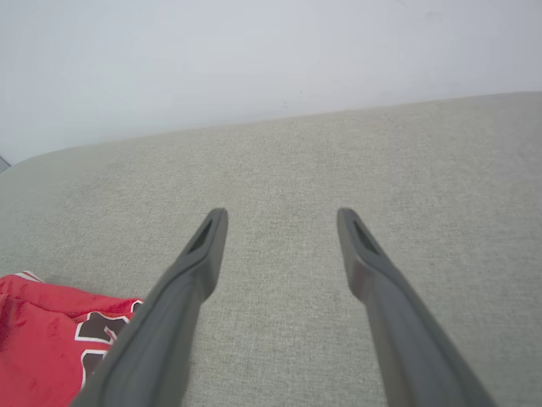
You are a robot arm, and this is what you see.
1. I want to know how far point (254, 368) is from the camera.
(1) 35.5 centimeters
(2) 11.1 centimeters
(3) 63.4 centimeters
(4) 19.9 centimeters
(4) 19.9 centimeters
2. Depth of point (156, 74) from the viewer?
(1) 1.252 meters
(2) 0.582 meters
(2) 0.582 meters
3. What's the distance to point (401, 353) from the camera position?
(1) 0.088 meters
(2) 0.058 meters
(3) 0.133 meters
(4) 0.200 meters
(2) 0.058 meters
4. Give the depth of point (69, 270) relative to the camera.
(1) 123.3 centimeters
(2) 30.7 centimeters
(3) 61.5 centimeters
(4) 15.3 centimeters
(2) 30.7 centimeters
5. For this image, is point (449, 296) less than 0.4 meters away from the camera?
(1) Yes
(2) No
(1) Yes
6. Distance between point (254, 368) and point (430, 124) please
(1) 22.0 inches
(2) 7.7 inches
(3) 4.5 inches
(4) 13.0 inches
(4) 13.0 inches
